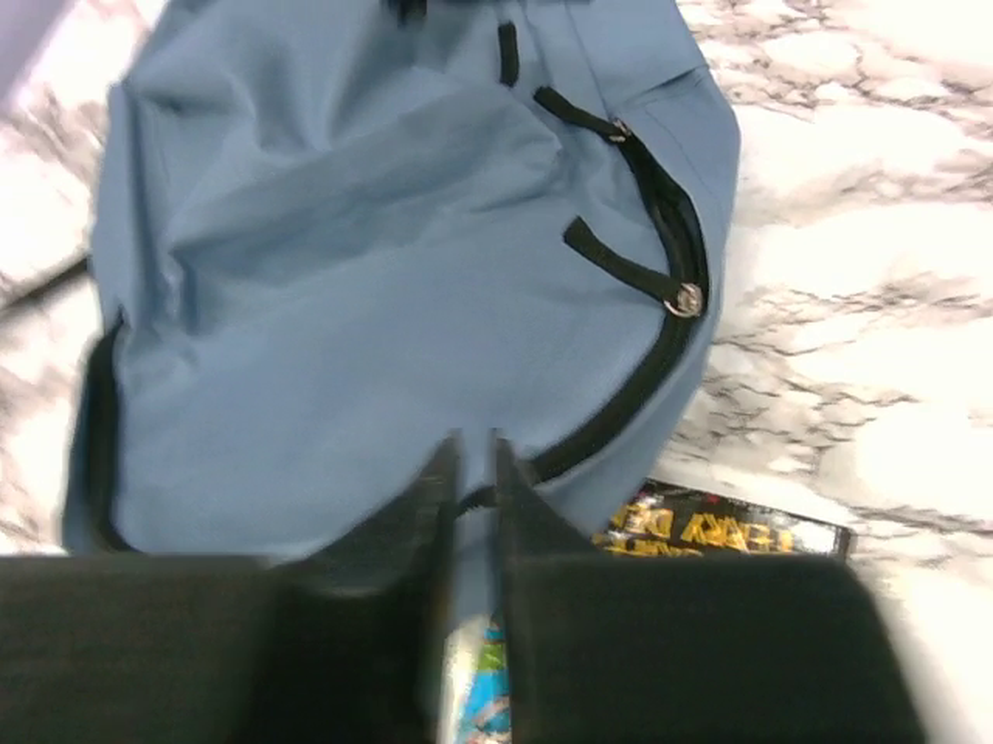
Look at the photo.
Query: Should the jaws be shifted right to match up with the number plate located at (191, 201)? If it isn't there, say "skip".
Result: skip
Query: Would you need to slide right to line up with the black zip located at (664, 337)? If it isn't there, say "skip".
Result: Yes
